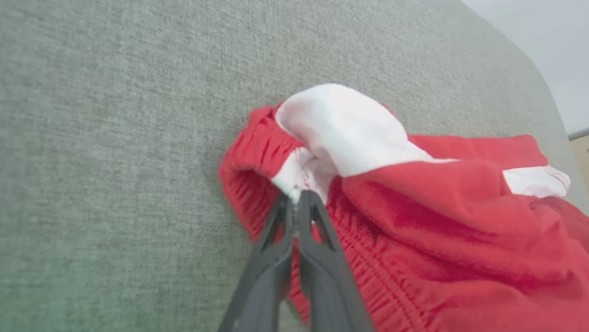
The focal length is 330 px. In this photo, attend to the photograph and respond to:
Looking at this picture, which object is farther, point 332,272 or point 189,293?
point 189,293

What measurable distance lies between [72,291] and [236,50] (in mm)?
103

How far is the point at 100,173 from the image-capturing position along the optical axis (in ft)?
0.302

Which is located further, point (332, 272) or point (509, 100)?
point (509, 100)

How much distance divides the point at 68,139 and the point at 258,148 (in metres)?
0.055

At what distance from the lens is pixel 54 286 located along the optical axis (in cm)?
7.8

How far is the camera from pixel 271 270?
0.075 m

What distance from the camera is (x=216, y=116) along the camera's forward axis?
4.77 inches

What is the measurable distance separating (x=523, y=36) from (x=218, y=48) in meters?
0.729

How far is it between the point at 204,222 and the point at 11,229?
50mm

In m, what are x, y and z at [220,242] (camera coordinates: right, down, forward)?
(-0.025, 0.026, 0.108)

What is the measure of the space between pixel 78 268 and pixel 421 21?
11.72 inches

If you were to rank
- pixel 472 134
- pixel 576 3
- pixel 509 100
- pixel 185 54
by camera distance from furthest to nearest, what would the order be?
pixel 576 3 > pixel 509 100 > pixel 472 134 > pixel 185 54

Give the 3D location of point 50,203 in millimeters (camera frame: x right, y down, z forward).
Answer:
(-64, 10, 82)

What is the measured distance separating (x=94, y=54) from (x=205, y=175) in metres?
0.050

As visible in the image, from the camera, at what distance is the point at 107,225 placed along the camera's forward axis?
3.50 inches

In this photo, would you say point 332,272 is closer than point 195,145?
Yes

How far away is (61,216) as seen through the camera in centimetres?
8.3

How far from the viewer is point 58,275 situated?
0.259ft

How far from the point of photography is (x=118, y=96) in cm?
10.2

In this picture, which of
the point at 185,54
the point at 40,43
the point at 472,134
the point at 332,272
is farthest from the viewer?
the point at 472,134

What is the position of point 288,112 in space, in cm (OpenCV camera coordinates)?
(-0.2, -2.0, 12.3)

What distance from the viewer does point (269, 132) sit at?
0.387 ft
